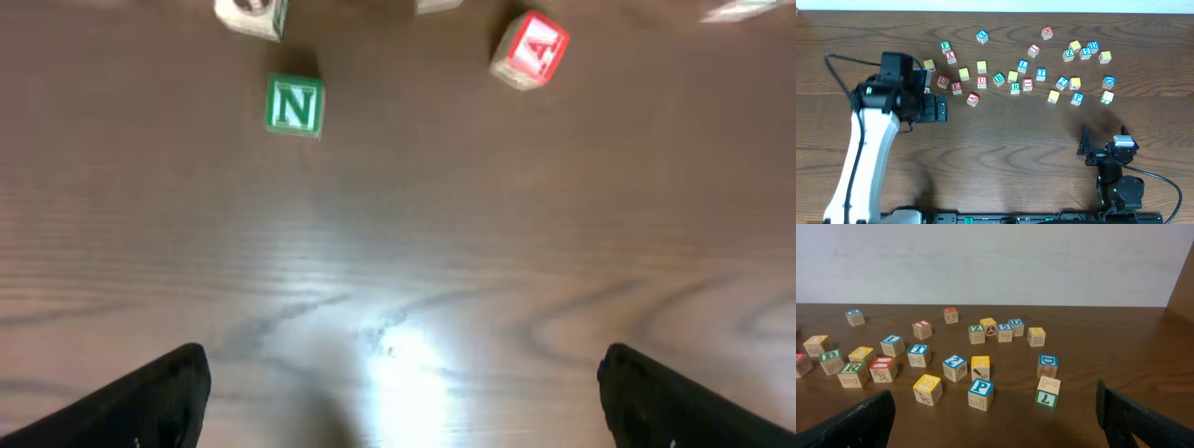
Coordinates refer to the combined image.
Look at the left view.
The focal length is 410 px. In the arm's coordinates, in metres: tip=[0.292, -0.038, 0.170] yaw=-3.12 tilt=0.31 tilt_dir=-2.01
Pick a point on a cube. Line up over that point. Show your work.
Cube: pixel (530, 51)
Going straight down, the gripper lands at: (362, 225)
Offset right in the image: about 0.095 m
Offset up in the image: about 0.108 m
Image right, in the arm's axes = (cos(yaw), sin(yaw)) = (cos(-3.12), sin(-3.12)) = (-1.000, -0.022)
Image up, in the arm's axes = (-sin(yaw), cos(yaw)) = (0.022, -1.000)
Move = offset right * image right + offset up * image up = 0.095 * (-1.000, -0.022) + 0.108 * (0.022, -1.000) = (-0.093, -0.110) m
New position = tip + move = (0.292, -0.038) + (-0.093, -0.110) = (0.199, -0.148) m
Distance to move = sqrt((-0.093)^2 + (-0.110)^2) = 0.144 m
Lined up already (within 0.02 m)? 0.144 >= 0.02, so no
